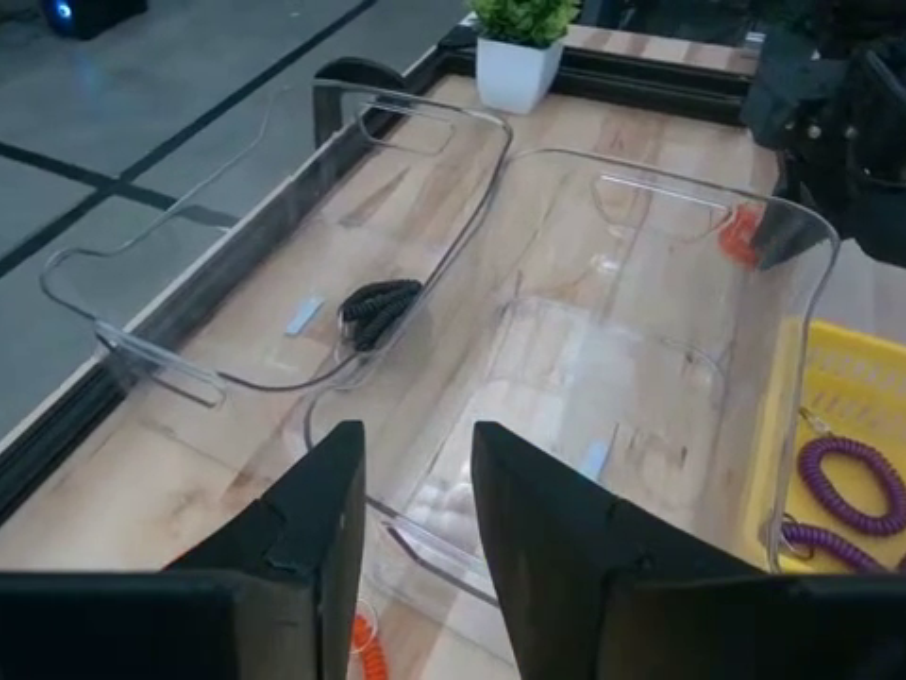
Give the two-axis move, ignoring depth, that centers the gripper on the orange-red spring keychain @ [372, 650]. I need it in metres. In the wrist camera view, aligning the jaws with the orange-red spring keychain @ [372, 650] takes a move of 0.008 m left and 0.165 m down.
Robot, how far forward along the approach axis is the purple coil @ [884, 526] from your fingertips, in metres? For the fingertips to be even with the purple coil @ [884, 526], the arm must advance 0.149 m.
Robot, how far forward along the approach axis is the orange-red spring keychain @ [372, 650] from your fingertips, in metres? Along the gripper's pointing direction, the orange-red spring keychain @ [372, 650] lies ahead of the fingertips by 0.112 m.
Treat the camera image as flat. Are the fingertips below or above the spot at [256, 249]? In the camera image, the fingertips are below the spot at [256, 249].
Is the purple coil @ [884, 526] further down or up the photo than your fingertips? The purple coil @ [884, 526] is further down in the photo.
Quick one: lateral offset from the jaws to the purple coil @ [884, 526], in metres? For the fingers to line up with the purple coil @ [884, 526], the hand should shift 0.239 m right.
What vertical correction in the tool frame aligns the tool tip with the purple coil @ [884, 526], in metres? In the wrist camera image, the vertical offset of the purple coil @ [884, 526] from the gripper's pointing line is 0.126 m down.
